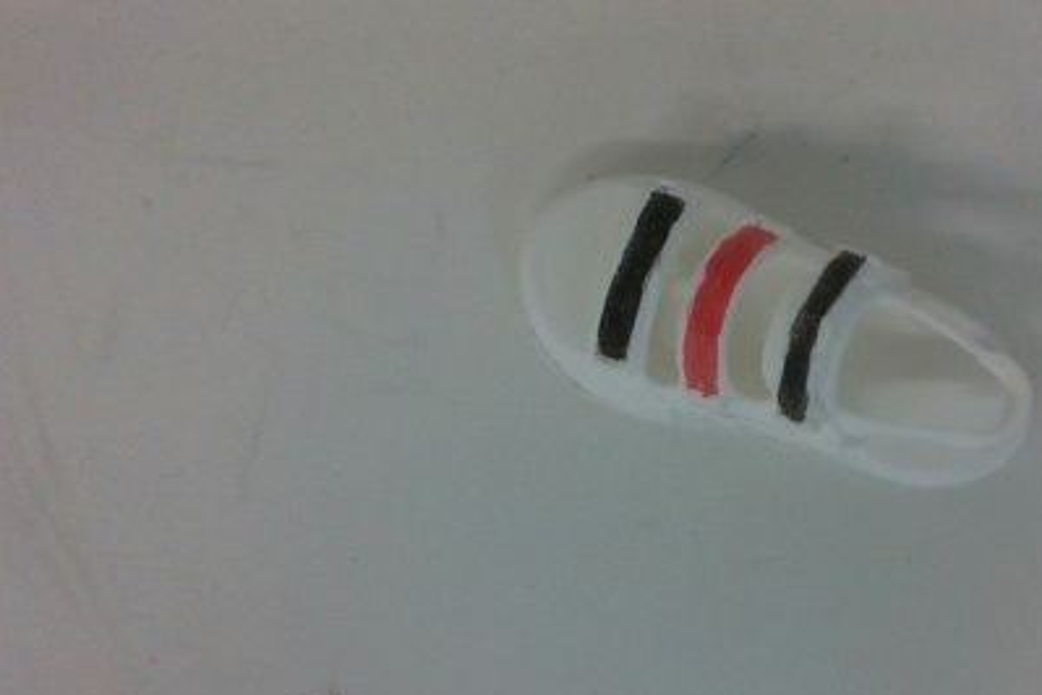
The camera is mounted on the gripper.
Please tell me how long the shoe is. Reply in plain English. The real-world length of the shoe comes to approximately 129 mm.
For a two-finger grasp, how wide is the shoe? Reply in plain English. The breadth of the shoe is about 44 mm.
